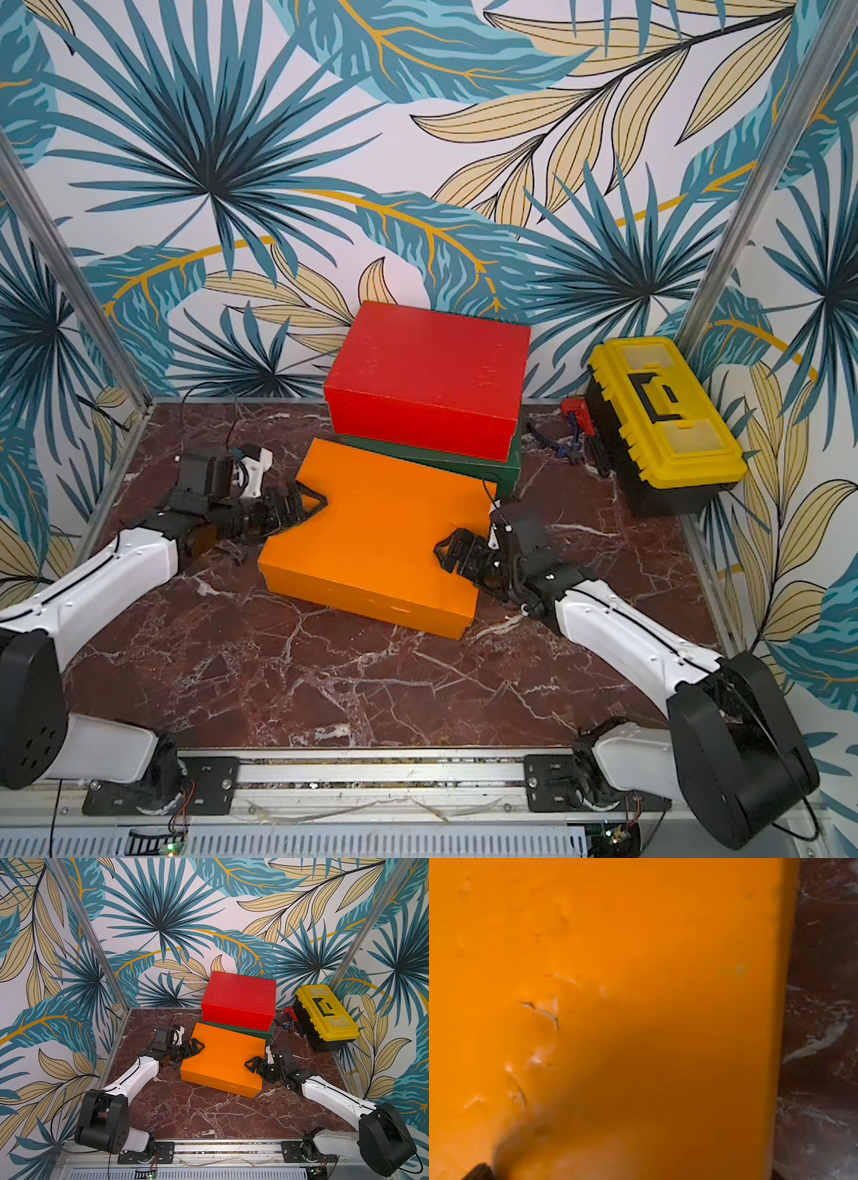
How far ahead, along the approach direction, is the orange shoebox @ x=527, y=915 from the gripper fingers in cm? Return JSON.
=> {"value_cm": 2.8}
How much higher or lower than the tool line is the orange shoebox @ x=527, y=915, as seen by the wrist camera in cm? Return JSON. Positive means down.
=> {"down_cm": -7.3}
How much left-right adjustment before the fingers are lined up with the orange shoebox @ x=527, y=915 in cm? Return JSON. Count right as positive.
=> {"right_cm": -2.9}
